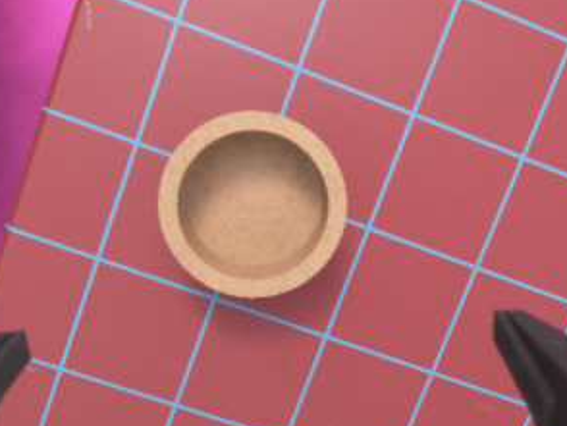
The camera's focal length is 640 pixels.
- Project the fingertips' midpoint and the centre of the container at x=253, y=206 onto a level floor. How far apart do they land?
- 1.2 cm.
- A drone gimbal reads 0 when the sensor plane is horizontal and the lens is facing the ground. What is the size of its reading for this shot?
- 8 deg.
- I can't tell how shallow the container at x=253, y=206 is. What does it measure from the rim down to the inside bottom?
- 1.5 cm.
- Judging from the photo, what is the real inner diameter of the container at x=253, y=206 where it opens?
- 3.4 cm.
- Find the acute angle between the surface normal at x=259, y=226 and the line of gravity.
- 0 deg.
